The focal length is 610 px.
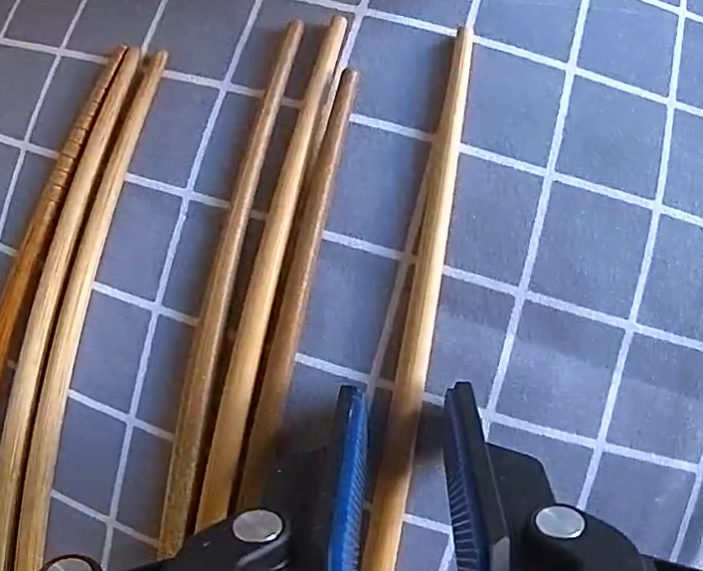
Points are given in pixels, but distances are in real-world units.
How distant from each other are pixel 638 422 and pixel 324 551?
0.081 metres

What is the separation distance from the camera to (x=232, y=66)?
0.140m

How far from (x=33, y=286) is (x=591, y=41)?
0.150 metres

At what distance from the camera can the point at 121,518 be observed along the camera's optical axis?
0.443 ft

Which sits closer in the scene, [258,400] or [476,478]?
[476,478]

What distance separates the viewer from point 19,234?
143 mm

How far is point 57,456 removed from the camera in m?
0.138

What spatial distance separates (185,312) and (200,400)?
20 mm

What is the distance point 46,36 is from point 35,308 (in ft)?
0.251

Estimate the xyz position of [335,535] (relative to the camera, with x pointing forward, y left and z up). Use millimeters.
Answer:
(83, 3, -36)

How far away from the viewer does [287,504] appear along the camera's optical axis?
0.295ft

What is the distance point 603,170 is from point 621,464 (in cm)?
6.7

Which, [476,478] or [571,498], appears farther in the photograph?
[571,498]

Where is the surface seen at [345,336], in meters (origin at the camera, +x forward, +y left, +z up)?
(0.132, 0.001, -0.011)

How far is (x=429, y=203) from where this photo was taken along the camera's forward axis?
13.0 cm

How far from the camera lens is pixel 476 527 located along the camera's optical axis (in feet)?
0.264

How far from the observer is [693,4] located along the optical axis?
0.422 ft

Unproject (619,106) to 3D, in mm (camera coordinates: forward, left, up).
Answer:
(129, -62, 42)

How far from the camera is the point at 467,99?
133 millimetres

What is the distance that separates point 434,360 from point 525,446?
0.028 meters
